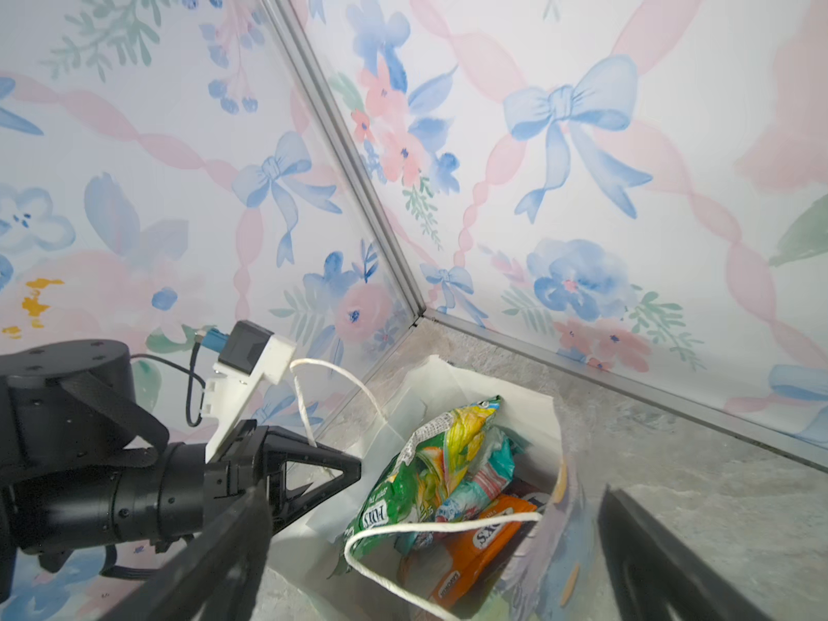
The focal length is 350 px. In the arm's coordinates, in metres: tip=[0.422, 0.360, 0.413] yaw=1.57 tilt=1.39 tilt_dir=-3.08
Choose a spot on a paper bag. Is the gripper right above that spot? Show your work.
Paper bag: at (536, 585)
Where the gripper would land: below the picture
Error right in the picture ≈ 0.008 m
Error up in the picture ≈ 0.039 m
Picture right, in the arm's axes = (cos(yaw), sin(yaw)) = (cos(1.57), sin(1.57)) = (0.001, 1.000)
Picture up, in the arm's axes = (-sin(yaw), cos(yaw)) = (-1.000, 0.001)
Move = error right × picture right + error up × picture up = 0.008 × (0.001, 1.000) + 0.039 × (-1.000, 0.001) = (-0.039, 0.008) m
Goal = tip + move = (0.422, 0.360) + (-0.039, 0.008) = (0.383, 0.368) m
Length of the move = √((-0.039)² + 0.008²) = 0.040 m
Lined up (within 0.02 m)? 0.040 ≥ 0.02, so no
